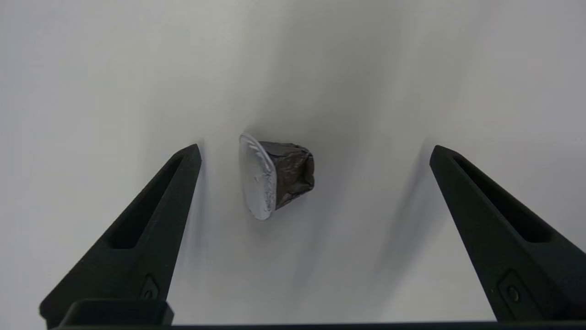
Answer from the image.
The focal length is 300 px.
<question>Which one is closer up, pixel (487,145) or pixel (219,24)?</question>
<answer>Pixel (219,24) is the nearer one.</answer>
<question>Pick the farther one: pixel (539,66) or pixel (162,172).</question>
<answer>Pixel (539,66) sits farther back.</answer>
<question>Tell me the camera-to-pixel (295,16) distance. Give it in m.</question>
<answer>About 0.11 m.</answer>
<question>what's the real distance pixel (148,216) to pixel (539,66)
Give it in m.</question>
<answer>0.16 m</answer>
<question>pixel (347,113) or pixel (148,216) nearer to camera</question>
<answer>Pixel (148,216) is closer to the camera.</answer>
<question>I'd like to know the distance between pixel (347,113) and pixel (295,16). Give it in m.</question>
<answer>It's about 0.04 m.</answer>
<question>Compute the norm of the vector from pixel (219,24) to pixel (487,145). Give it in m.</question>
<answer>That's roughly 0.13 m.</answer>
